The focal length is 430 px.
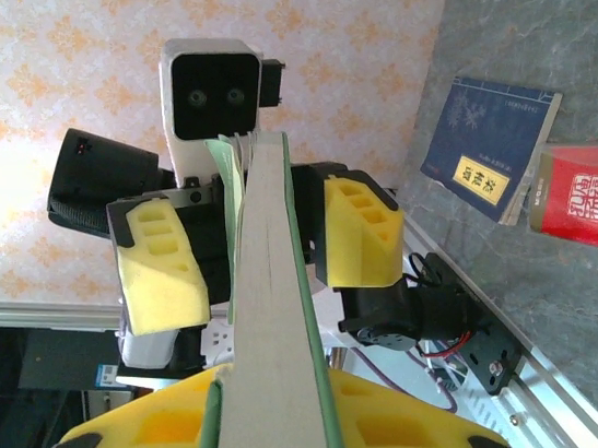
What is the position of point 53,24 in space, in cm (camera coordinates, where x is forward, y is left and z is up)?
(59.5, 35.2, 28.6)

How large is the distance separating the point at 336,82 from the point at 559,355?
49.0 cm

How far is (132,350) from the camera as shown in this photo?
472mm

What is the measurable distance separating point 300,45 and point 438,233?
1.146 feet

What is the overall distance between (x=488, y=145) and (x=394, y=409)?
463 mm

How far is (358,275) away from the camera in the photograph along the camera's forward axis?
191mm

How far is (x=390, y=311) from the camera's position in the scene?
45.4 cm

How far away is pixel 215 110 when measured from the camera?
0.660 ft

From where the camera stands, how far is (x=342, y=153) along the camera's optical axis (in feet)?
2.426

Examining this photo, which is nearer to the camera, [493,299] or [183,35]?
[493,299]

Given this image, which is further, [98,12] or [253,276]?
[98,12]

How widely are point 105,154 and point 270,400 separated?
0.245 metres

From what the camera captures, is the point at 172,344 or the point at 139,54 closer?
the point at 172,344

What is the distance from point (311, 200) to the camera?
0.230 metres

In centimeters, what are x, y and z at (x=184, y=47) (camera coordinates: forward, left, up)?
(18.9, 5.1, 7.9)

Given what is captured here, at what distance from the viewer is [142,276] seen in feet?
0.482

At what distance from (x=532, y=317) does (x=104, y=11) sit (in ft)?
2.175

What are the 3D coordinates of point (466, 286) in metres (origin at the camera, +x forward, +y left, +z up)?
(0.515, -0.199, -0.075)

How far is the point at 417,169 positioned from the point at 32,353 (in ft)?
2.697

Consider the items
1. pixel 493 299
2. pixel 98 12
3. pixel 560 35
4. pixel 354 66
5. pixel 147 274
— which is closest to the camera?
pixel 147 274

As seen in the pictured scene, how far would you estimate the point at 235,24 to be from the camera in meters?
0.629

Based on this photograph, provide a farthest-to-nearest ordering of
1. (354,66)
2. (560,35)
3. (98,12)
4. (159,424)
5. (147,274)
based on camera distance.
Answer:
(354,66)
(98,12)
(560,35)
(147,274)
(159,424)

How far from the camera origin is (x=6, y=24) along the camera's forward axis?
588 mm
